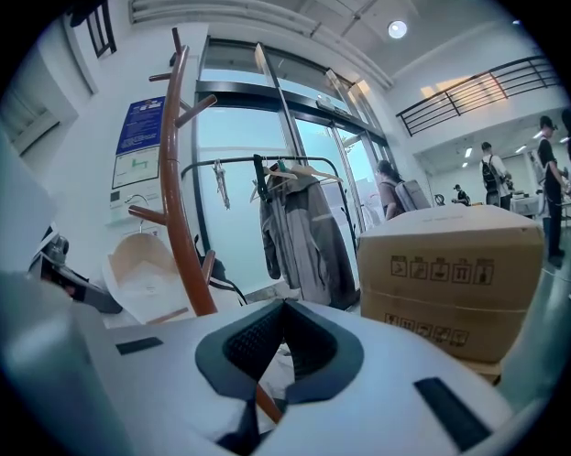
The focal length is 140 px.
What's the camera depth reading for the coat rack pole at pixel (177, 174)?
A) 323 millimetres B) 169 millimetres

B)

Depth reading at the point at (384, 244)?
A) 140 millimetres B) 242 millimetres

B)

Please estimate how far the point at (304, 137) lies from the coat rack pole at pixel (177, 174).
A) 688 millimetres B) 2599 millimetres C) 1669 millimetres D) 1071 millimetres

C)

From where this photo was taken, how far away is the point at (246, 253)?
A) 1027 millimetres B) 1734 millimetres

A)

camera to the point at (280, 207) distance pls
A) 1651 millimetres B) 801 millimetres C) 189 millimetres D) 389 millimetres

B)

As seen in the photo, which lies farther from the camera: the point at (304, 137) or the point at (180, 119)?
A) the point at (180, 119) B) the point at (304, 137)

B)

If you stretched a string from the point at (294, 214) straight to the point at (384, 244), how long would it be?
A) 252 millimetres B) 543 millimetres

B)

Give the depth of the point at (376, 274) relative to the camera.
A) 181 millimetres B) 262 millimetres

B)

